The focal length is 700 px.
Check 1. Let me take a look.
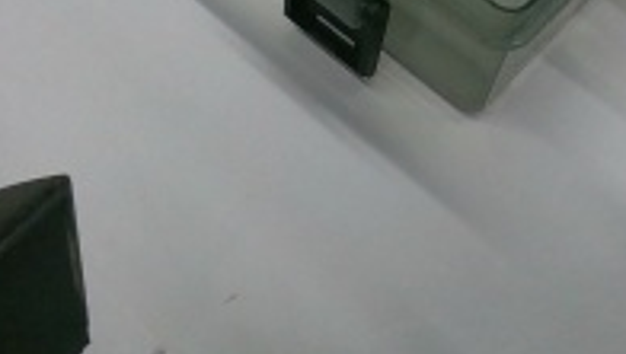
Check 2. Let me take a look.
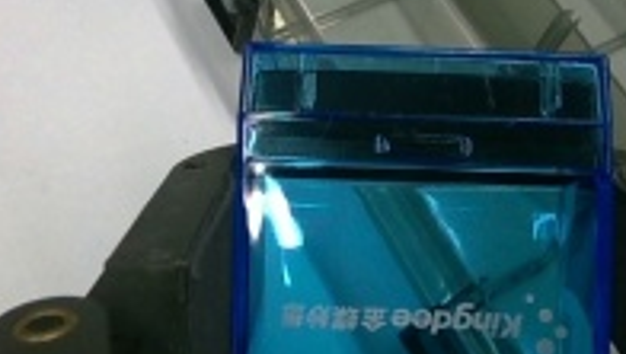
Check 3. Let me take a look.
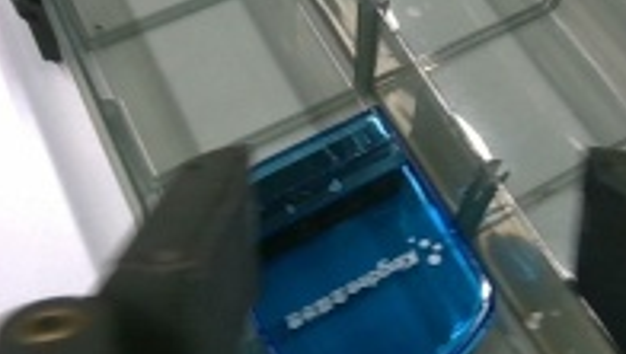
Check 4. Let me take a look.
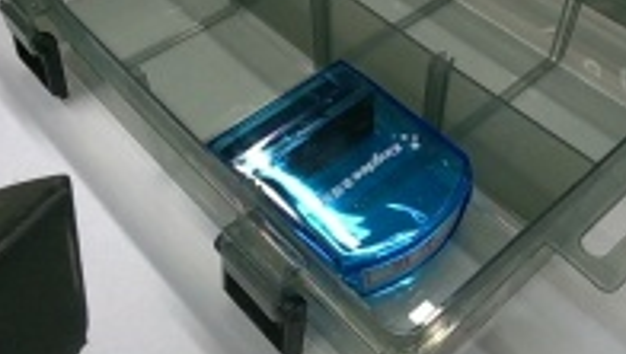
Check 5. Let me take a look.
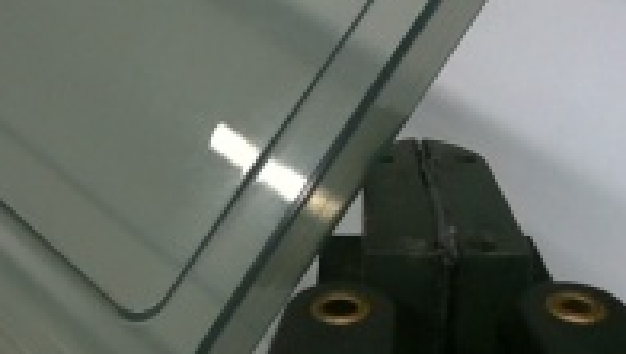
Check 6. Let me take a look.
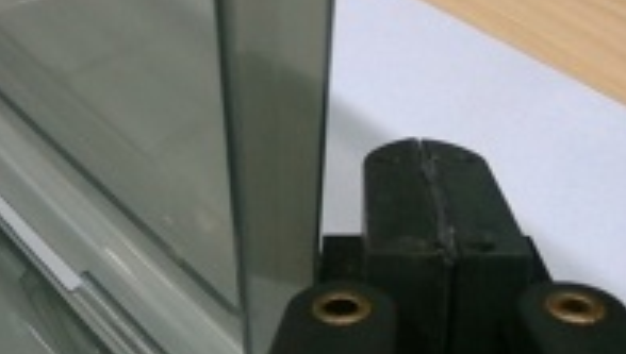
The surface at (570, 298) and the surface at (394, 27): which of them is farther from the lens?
I'd go with the surface at (394, 27).
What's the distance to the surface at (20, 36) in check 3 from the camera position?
Roughly 0.202 m from the viewpoint.
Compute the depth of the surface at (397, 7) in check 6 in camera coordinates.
About 0.251 m from the camera.
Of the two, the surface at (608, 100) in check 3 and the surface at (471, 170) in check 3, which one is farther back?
It would be the surface at (608, 100) in check 3.
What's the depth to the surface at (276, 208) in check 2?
0.086 m, roughly.
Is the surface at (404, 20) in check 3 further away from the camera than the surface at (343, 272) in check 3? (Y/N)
Y
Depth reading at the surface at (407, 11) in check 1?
0.143 m from the camera.
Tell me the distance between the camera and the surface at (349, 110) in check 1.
It's about 0.164 m away.
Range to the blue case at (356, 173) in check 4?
It's 0.178 m away.
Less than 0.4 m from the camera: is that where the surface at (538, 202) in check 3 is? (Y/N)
Y
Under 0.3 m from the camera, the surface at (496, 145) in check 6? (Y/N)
Y
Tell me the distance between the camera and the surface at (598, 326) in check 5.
About 0.066 m from the camera.
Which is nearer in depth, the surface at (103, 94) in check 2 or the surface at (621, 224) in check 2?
The nearer one is the surface at (621, 224) in check 2.
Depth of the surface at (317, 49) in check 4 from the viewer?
It's about 0.224 m away.
